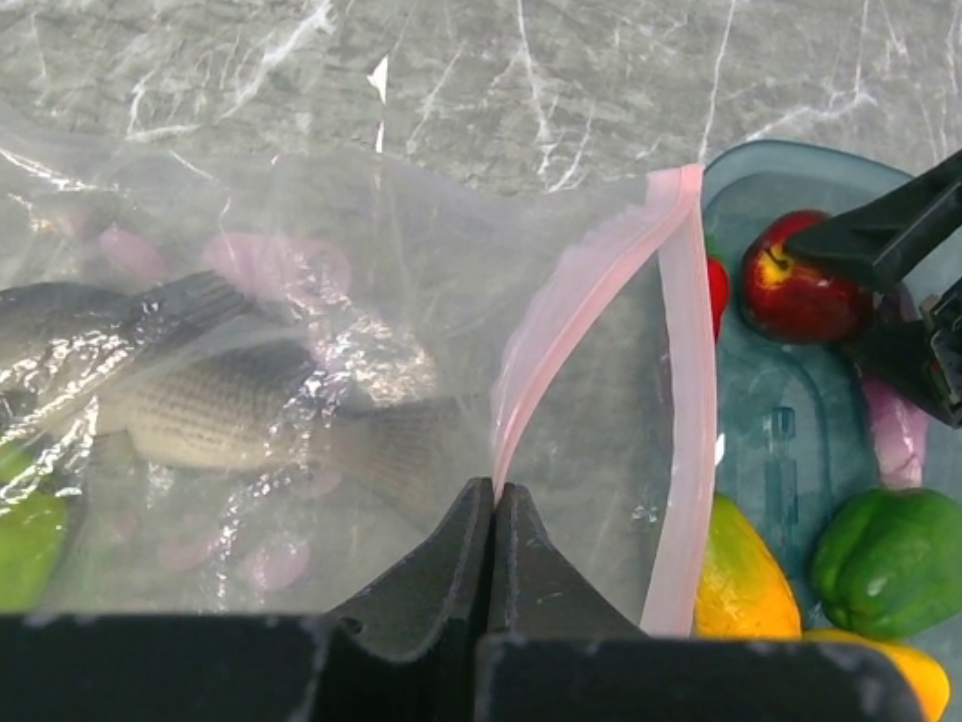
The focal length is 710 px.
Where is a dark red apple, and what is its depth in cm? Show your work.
Pixel: (801, 304)
Edges: (765, 229), (827, 343)
Size in the image = √((827 − 765)² + (343 − 229)²) = 130 px
True size ≈ 7.6 cm
Depth = focal length × true size / size in the image = 710 × 7.6 / 130 = 41.5 cm
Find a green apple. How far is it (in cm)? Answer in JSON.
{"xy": [10, 526], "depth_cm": 27.1}
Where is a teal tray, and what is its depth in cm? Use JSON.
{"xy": [793, 431], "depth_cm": 45.2}
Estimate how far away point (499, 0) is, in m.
0.399
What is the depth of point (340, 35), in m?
0.358
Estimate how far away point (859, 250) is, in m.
0.342
